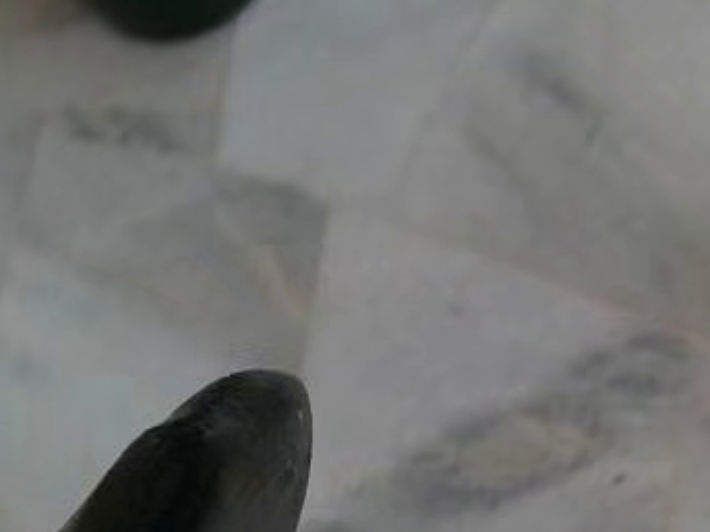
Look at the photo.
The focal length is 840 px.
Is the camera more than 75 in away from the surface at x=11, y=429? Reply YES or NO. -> NO
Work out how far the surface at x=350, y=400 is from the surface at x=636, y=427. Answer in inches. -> 9.7 in
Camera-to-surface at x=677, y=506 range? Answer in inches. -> 24.8 in
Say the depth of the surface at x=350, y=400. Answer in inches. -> 28.9 in
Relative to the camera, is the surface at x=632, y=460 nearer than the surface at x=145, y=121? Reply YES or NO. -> YES
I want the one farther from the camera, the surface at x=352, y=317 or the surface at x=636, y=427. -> The surface at x=352, y=317
